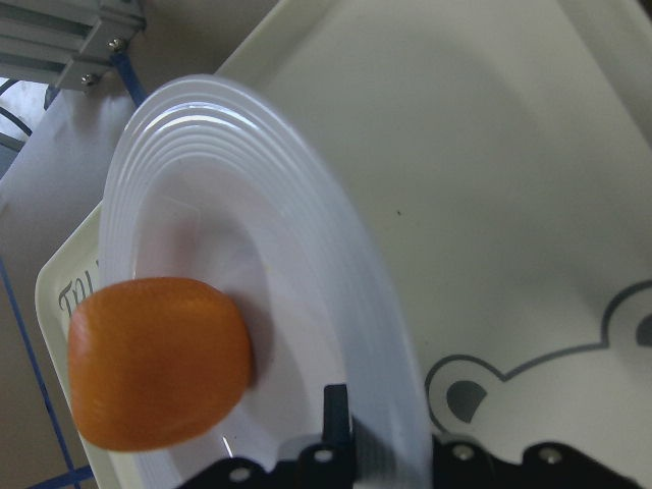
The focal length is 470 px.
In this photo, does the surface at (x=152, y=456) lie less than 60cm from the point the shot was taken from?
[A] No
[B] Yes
[B]
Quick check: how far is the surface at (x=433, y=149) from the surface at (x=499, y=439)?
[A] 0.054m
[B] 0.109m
[B]
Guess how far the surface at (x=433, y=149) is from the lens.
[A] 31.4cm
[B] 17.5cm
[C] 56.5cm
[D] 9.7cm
[B]
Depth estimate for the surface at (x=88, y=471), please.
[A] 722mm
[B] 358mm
[B]
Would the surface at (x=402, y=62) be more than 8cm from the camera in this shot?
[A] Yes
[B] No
[A]
